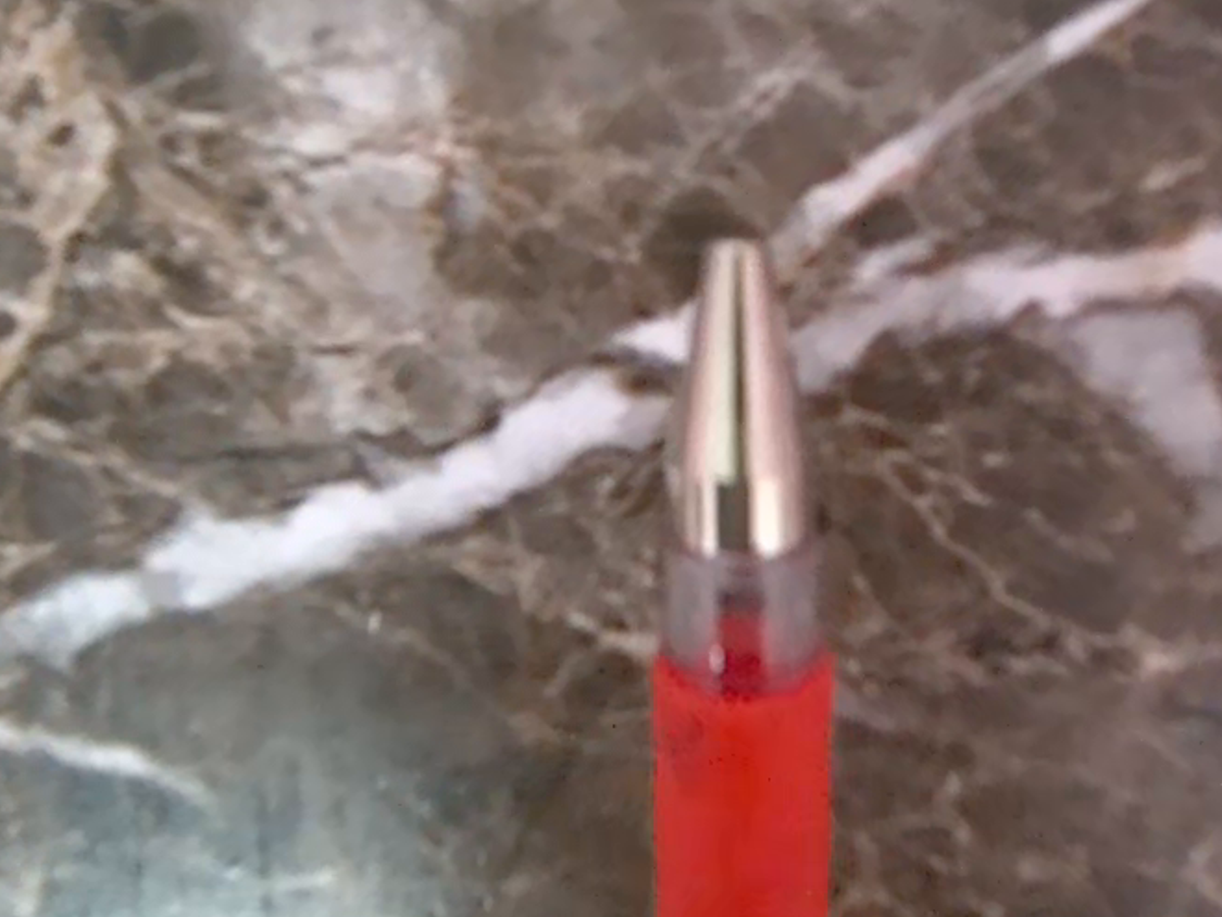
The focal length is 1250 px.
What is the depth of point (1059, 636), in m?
0.09
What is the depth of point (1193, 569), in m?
0.09
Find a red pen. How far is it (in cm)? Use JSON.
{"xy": [745, 684], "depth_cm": 7.8}
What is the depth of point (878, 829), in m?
0.09
